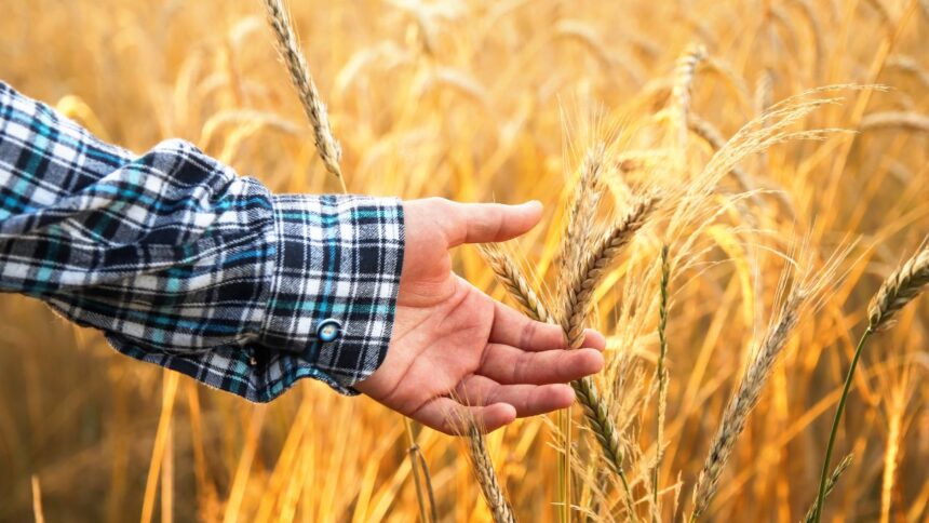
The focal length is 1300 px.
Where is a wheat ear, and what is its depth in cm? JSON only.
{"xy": [600, 266], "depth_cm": 73.6}
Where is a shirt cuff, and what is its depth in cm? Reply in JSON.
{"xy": [332, 287], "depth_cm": 89.4}
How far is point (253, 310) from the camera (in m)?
0.874
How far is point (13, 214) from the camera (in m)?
0.828
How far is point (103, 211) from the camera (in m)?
0.844
